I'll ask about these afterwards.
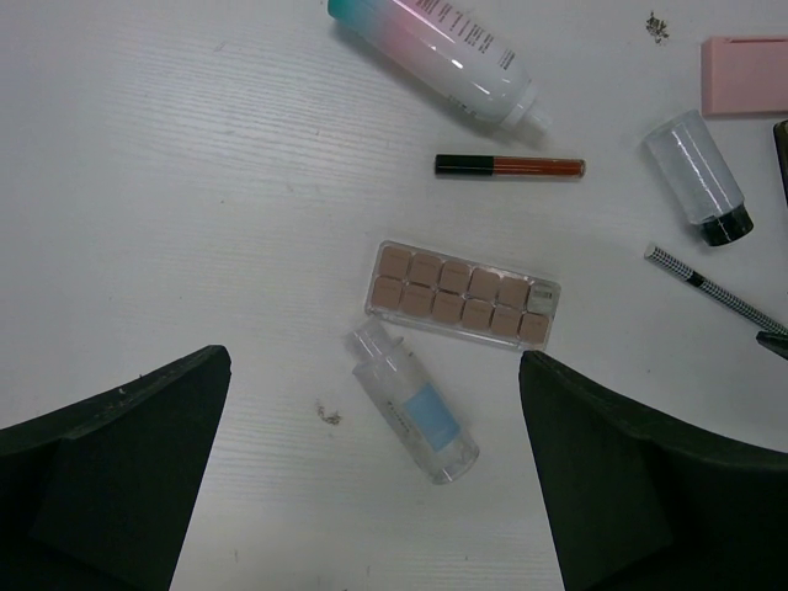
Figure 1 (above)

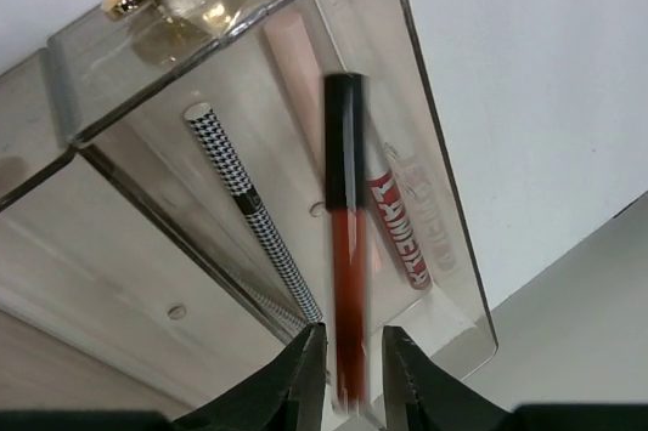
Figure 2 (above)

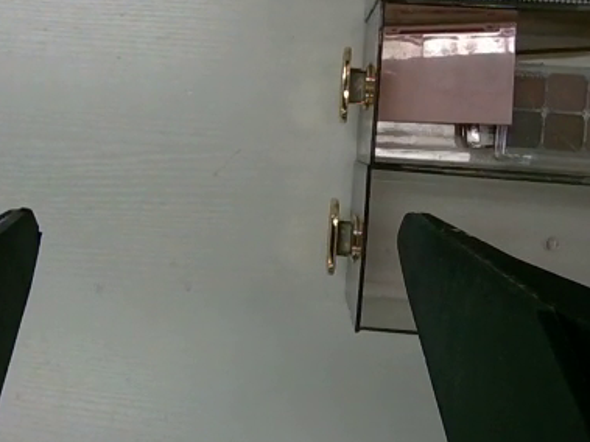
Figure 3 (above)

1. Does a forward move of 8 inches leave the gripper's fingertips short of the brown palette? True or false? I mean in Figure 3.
False.
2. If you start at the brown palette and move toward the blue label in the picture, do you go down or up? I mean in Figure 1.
Down.
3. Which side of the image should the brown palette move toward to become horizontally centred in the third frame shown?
Left.
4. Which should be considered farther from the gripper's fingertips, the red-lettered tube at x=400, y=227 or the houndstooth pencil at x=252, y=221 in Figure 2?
The red-lettered tube.
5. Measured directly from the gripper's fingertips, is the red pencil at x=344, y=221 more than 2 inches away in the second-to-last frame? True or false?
False.
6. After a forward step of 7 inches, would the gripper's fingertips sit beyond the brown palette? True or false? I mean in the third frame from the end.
True.
